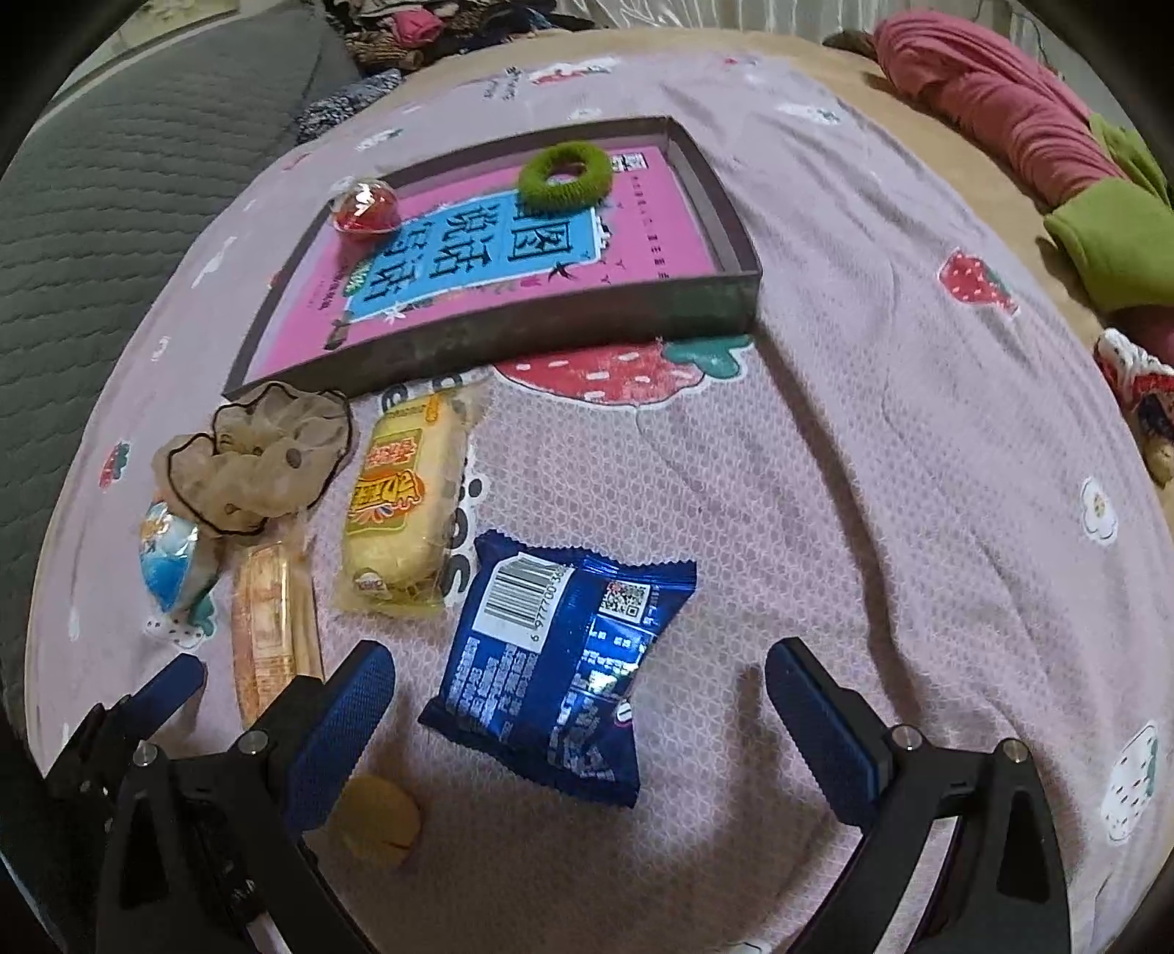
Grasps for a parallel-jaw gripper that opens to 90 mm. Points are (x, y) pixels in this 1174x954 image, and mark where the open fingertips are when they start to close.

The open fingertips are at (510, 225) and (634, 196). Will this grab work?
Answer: No

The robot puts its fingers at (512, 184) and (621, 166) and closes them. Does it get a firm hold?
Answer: Yes

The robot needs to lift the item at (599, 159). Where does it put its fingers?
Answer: [[505, 194], [628, 170]]

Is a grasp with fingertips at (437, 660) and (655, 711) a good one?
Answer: Yes

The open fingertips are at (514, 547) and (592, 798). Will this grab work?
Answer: No

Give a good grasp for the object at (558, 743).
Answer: [[446, 624], [684, 691]]

